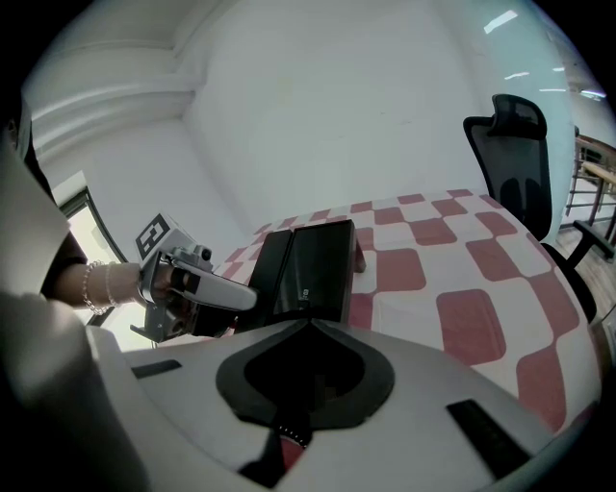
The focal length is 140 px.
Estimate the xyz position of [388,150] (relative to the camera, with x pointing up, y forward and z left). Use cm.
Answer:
(56.8, 71.2, -46.3)

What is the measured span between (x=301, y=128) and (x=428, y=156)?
0.800 metres

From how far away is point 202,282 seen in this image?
0.124 metres

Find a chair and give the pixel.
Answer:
(520,163)

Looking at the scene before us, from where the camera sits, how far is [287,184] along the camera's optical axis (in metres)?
1.059

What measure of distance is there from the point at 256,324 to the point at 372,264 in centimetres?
18.0

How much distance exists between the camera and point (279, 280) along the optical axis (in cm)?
14.7

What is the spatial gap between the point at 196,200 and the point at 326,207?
47.07 inches

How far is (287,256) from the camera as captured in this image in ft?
0.515

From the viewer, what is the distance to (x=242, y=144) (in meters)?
0.944

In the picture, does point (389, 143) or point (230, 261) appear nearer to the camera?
point (230, 261)

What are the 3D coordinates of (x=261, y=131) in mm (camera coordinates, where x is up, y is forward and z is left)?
(818, 848, 348)

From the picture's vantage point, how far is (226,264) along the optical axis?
44.9 cm

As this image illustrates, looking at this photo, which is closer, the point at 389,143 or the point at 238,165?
the point at 389,143

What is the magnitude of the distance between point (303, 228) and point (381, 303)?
130mm

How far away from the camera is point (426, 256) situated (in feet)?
0.601

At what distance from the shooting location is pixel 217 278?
0.132 m

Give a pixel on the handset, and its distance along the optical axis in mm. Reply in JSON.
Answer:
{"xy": [262, 273], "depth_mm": 158}

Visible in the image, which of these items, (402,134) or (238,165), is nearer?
(402,134)
